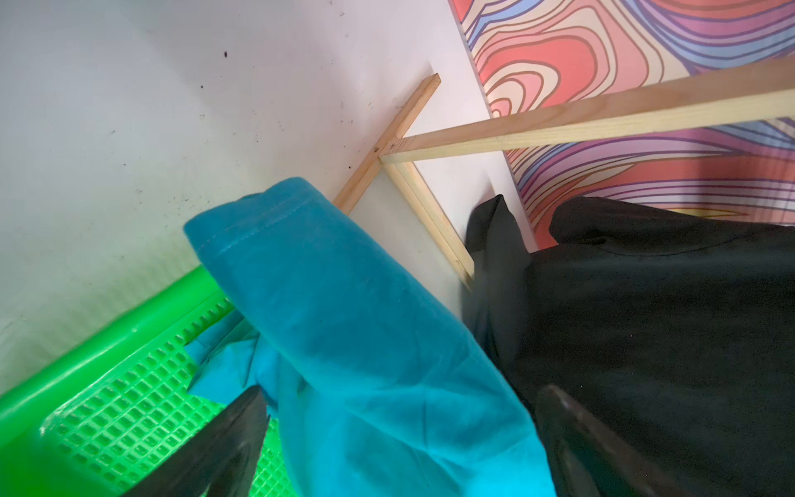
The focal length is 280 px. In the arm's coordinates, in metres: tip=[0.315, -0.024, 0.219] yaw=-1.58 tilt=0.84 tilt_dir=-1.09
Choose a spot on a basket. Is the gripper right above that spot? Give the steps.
Basket: pixel (103, 415)
Going straight down, the gripper lands at: (234, 287)
Offset right in the picture ≈ -0.083 m
Offset up in the picture ≈ -0.070 m
Picture right, in the arm's axes = (cos(yaw), sin(yaw)) = (cos(-1.58), sin(-1.58)) = (-0.009, -1.000)
Picture up, in the arm's axes = (-sin(yaw), cos(yaw)) = (1.000, -0.009)
Move = offset right · picture right + offset up · picture up = -0.083 · (-0.009, -1.000) + (-0.070) · (1.000, -0.009) = (-0.069, 0.084) m
New position = tip + move = (0.315, -0.024) + (-0.069, 0.084) = (0.246, 0.060) m
Length of the move = √((-0.069)² + 0.084²) = 0.109 m
Lined up (within 0.02 m)? 0.109 ≥ 0.02, so no
